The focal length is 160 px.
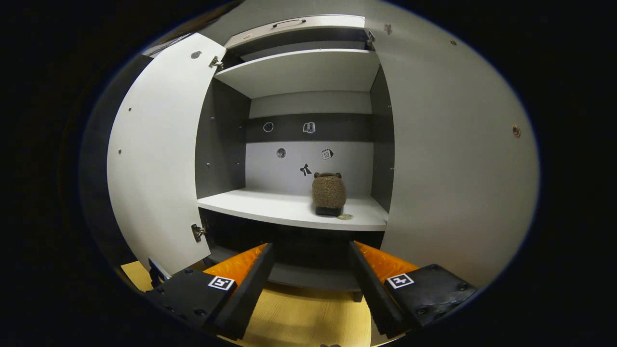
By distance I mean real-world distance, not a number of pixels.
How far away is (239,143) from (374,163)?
50.7 centimetres

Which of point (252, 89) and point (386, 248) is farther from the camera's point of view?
point (252, 89)

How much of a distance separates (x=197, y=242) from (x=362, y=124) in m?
0.686

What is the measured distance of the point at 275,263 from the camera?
363 mm

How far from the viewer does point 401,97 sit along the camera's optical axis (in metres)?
0.176

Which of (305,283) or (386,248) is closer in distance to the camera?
(386,248)

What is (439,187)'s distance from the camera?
0.109 meters

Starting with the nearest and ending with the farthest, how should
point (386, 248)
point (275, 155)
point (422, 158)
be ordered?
point (422, 158) → point (386, 248) → point (275, 155)

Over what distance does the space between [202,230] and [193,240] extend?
4.7cm

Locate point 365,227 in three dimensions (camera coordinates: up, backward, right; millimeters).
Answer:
(-106, -262, 105)

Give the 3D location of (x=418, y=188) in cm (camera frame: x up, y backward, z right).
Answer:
(-1.5, -15.1, 13.2)

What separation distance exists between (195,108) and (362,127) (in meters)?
0.543

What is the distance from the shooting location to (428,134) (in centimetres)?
12.6

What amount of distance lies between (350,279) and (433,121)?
1.302 ft

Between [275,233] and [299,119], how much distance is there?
50.5 cm

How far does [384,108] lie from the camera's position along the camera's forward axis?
33.3 cm

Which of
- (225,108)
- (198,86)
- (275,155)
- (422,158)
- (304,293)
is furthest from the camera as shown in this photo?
(275,155)

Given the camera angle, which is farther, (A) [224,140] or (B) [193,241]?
(A) [224,140]

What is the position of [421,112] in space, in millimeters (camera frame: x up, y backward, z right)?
(89, -132, 135)

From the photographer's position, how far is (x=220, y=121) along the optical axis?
42.0 cm

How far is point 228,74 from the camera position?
0.337 meters

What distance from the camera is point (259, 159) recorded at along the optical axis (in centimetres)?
59.1

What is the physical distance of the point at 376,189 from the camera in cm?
44.7
